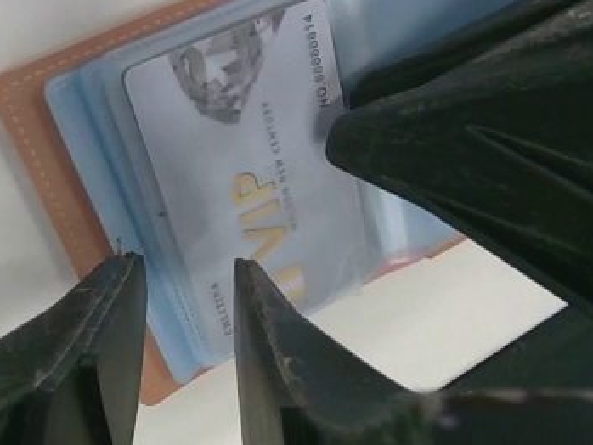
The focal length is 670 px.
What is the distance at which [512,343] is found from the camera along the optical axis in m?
0.27

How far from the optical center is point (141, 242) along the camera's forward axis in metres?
0.17

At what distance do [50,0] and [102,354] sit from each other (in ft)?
0.29

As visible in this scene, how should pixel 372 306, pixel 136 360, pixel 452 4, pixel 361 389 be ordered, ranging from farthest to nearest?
pixel 372 306
pixel 452 4
pixel 136 360
pixel 361 389

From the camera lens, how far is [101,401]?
0.302ft

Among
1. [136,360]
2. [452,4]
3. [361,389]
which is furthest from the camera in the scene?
[452,4]

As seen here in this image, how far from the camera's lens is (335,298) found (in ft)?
0.67

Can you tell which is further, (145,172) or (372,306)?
(372,306)

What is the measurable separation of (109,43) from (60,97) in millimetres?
18

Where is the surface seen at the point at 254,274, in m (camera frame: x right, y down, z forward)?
(-0.008, 0.009, 0.127)

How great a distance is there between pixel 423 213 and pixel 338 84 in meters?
0.05

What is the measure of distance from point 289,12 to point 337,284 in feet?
0.27

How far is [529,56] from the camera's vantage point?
140 mm

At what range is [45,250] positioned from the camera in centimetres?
16.6

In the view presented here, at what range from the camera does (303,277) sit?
0.20 m

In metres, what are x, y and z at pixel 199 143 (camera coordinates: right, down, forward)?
(-0.024, -0.020, 0.162)

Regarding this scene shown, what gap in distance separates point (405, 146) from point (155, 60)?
6.2 centimetres

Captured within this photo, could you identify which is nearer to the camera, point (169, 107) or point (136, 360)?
point (136, 360)

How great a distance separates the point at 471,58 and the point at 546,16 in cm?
1.9

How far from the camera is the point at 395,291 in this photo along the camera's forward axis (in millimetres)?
228

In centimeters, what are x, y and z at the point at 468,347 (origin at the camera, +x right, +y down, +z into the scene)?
(6.2, 4.5, 25.5)

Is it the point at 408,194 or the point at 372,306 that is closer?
the point at 408,194

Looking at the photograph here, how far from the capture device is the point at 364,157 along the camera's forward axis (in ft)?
0.55
